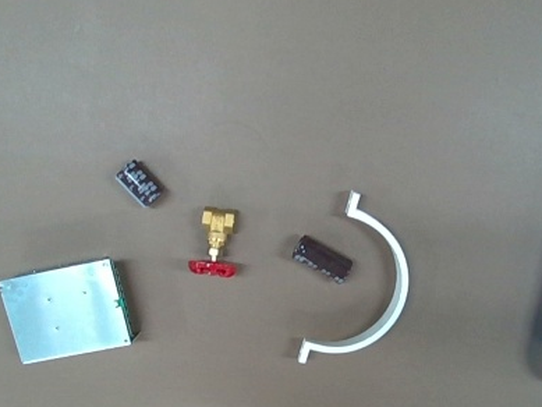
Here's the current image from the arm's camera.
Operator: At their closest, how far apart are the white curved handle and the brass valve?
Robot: About 4.4 in
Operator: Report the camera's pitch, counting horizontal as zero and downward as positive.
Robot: About 85 deg
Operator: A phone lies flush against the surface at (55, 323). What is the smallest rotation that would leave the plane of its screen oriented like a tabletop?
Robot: About 1 deg
